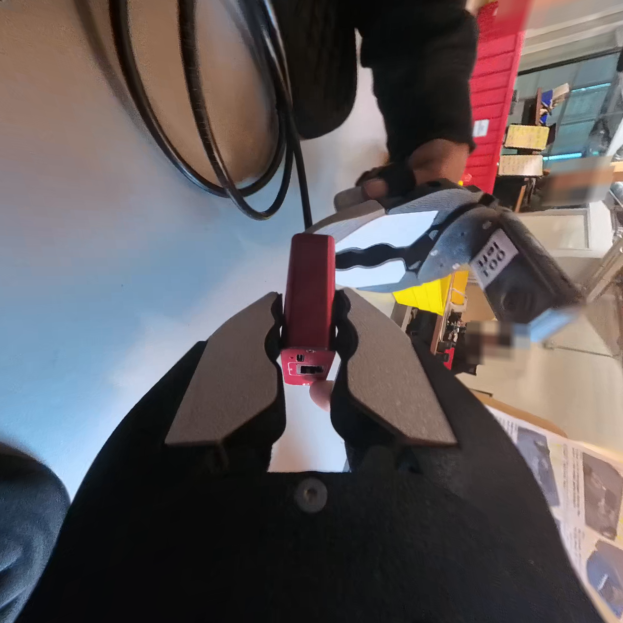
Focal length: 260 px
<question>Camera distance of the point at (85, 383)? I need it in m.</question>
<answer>0.121</answer>
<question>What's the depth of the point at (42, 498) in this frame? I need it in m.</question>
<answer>0.104</answer>
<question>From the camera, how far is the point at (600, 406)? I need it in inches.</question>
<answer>140.1</answer>
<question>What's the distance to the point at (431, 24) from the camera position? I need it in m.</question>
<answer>0.189</answer>
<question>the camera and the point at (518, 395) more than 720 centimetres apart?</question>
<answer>no</answer>
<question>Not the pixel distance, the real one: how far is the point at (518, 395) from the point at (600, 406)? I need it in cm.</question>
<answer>90.6</answer>
